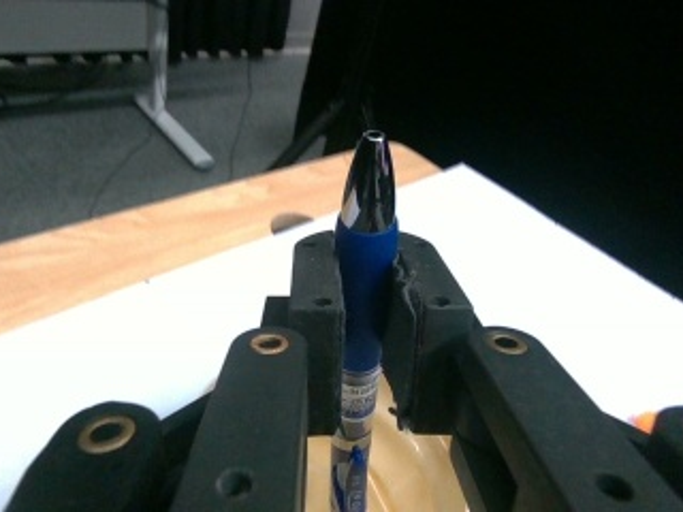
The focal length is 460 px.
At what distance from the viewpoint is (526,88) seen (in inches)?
43.72

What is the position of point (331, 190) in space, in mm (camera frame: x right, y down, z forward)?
(-11, -67, 478)

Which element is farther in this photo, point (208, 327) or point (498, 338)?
point (208, 327)

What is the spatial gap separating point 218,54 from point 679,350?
2280 millimetres

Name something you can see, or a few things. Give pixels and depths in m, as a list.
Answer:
- blue pen [366, 265]: 0.092 m

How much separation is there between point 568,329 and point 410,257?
1.096 feet

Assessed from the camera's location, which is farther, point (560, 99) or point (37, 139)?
point (37, 139)

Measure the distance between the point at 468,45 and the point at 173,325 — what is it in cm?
115.1

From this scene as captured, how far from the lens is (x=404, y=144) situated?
141.6 centimetres

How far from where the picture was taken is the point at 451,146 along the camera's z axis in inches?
51.07

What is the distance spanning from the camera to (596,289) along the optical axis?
433mm

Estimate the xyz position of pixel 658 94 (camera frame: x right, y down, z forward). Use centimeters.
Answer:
(61.7, -31.5, 93.5)

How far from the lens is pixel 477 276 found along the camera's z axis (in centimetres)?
40.1

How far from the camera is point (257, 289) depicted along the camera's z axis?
32.2cm

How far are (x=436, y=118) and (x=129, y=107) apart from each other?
3.681 ft

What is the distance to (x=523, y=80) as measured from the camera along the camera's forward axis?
1.111 metres

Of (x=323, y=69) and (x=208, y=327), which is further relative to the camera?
(x=323, y=69)

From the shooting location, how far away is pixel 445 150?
4.320ft
